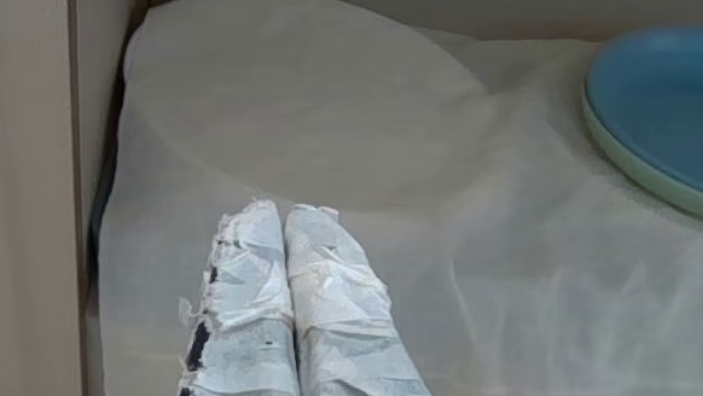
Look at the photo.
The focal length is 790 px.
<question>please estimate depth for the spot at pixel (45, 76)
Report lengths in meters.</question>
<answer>Roughly 0.304 meters from the viewpoint.</answer>
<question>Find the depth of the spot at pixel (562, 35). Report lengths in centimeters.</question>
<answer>About 73.1 centimeters.</answer>
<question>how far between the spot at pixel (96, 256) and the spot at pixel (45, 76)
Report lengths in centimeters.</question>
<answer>It's about 14.1 centimeters.</answer>
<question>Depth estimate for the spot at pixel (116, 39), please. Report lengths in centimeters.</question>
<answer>Its depth is about 45.8 centimeters.</answer>
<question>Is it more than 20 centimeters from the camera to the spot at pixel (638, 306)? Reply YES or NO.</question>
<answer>YES.</answer>
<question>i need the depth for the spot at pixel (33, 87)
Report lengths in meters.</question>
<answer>The depth is 0.307 meters.</answer>
